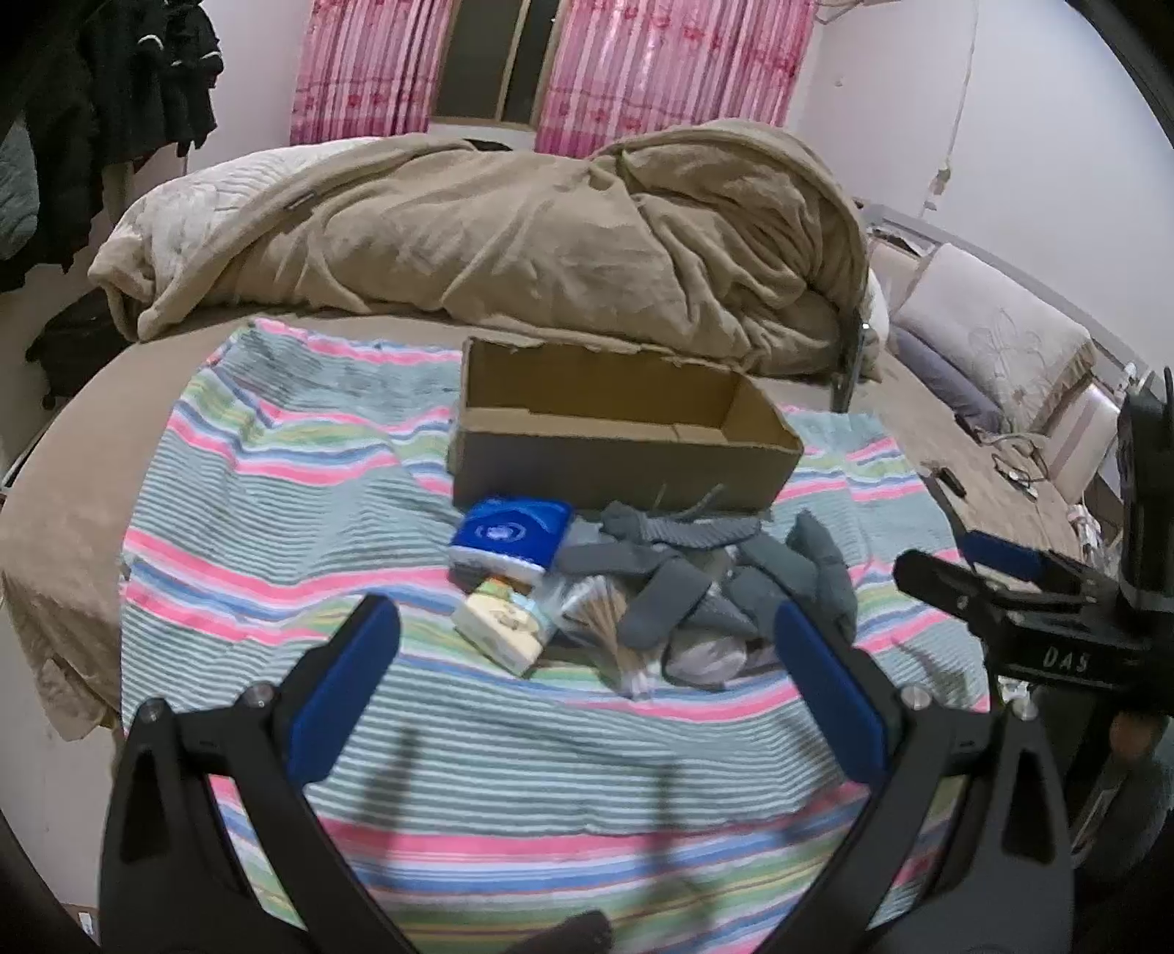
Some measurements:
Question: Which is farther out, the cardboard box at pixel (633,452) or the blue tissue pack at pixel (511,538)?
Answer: The cardboard box

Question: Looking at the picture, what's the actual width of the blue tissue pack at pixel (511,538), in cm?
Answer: 5.6 centimetres

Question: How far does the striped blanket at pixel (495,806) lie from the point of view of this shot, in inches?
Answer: 5.6 inches

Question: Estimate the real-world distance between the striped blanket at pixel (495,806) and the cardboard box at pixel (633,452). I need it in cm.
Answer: 21.1 centimetres

